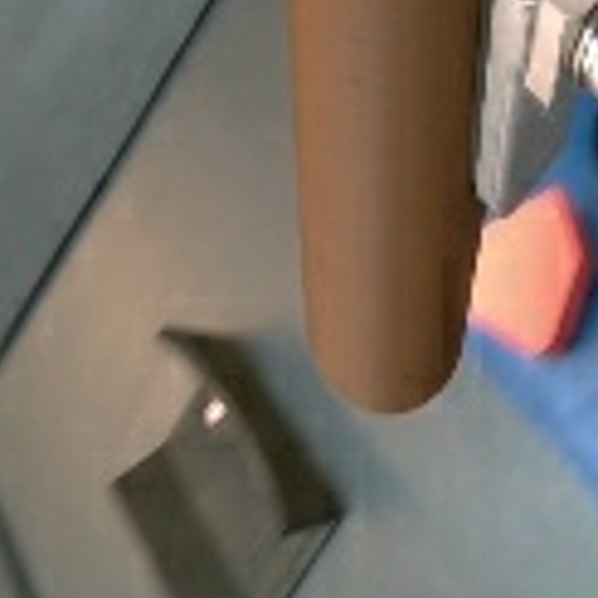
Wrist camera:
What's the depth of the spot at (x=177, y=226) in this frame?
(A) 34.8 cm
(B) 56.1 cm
(B) 56.1 cm
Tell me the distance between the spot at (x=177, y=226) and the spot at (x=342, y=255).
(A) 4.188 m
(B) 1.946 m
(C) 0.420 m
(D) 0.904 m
(C) 0.420 m
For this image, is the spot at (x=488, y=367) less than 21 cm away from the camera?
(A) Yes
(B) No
(B) No
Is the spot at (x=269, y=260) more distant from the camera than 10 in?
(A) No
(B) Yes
(B) Yes
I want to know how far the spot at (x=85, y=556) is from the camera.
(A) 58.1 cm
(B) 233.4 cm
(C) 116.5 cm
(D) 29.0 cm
(A) 58.1 cm
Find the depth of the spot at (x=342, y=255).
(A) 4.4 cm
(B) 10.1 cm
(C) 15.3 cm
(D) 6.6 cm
(C) 15.3 cm
